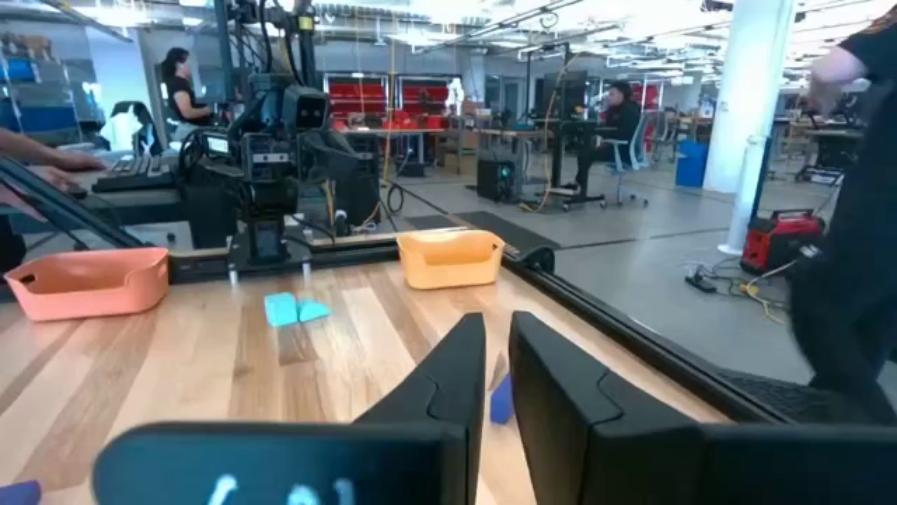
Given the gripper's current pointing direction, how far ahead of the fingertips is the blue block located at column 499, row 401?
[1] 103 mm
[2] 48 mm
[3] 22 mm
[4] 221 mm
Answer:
[4]
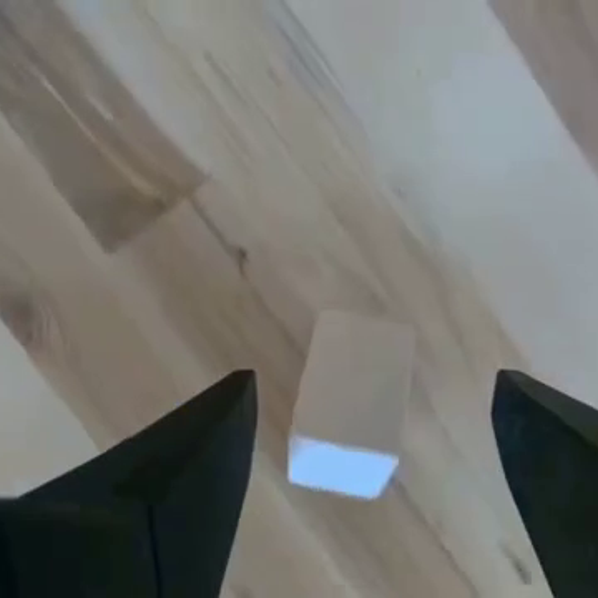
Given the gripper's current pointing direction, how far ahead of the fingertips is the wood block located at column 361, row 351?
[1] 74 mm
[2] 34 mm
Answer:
[2]
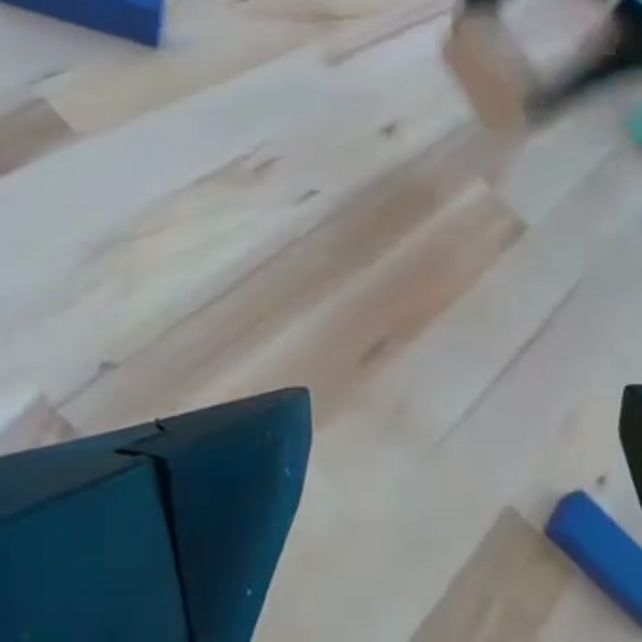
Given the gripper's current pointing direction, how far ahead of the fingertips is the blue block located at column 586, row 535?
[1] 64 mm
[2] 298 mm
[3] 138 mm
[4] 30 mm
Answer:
[3]
